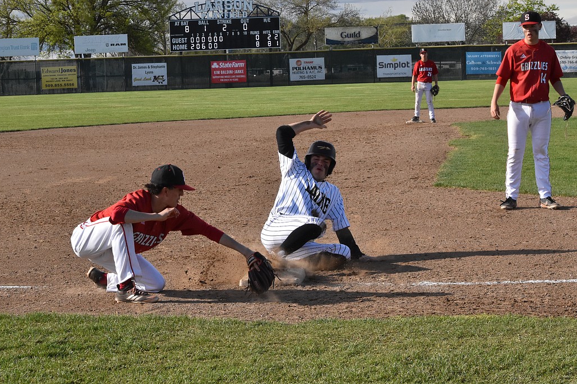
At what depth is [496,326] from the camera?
3.60 meters

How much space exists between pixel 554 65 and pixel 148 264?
15.7 ft

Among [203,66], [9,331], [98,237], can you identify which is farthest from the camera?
[203,66]

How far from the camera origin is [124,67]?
117ft

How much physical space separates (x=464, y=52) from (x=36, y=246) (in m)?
33.3

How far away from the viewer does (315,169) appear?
17.4ft

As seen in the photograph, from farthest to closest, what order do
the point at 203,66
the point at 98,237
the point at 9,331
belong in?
1. the point at 203,66
2. the point at 98,237
3. the point at 9,331

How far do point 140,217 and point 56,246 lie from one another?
2.14 meters

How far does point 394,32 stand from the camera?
2658 inches

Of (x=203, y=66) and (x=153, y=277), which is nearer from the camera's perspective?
(x=153, y=277)

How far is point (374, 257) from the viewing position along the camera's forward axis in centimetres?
541

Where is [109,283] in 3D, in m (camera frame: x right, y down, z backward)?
(-1.25, 0.64, -4.61)

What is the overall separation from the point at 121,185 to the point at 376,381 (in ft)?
21.0

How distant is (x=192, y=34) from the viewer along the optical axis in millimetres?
37843

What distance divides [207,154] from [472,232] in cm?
626

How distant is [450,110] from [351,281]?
1446cm

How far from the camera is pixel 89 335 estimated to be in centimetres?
360

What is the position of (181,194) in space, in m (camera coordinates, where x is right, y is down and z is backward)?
(-0.73, 0.02, -4.48)

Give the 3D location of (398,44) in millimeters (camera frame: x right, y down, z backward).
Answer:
(10925, -14724, -66260)

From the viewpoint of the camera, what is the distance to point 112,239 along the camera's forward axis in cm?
437

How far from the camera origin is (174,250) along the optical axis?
5.96m

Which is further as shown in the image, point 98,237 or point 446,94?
point 446,94

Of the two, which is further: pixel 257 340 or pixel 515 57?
pixel 515 57
